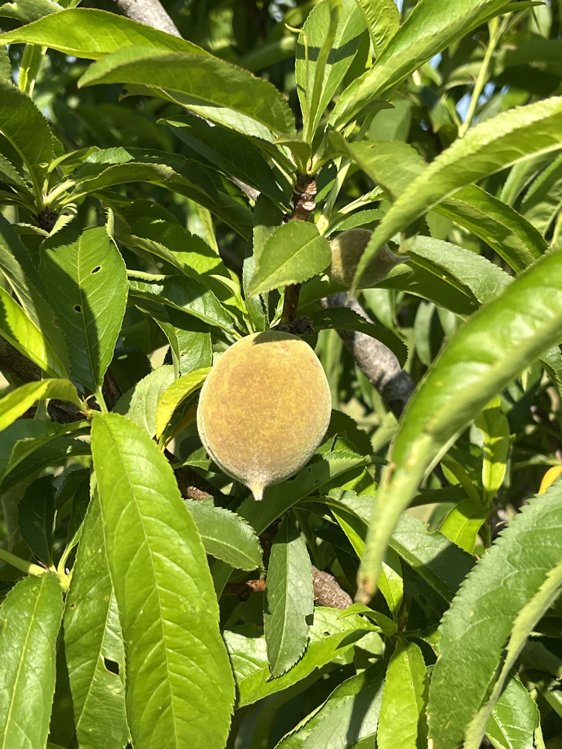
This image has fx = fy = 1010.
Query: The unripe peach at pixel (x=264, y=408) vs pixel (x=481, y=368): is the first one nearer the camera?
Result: nope
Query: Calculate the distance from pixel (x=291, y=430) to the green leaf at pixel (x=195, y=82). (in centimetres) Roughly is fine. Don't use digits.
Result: eleven centimetres
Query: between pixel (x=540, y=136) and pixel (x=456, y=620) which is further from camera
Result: pixel (x=456, y=620)
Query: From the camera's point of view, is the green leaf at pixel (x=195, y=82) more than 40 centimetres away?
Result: nope
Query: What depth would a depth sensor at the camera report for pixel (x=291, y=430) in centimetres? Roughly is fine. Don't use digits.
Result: thirty-three centimetres
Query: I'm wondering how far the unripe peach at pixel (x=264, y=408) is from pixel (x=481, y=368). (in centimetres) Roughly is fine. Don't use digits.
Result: ten centimetres
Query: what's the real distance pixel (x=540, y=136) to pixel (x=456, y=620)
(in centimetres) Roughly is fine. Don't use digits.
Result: fourteen centimetres
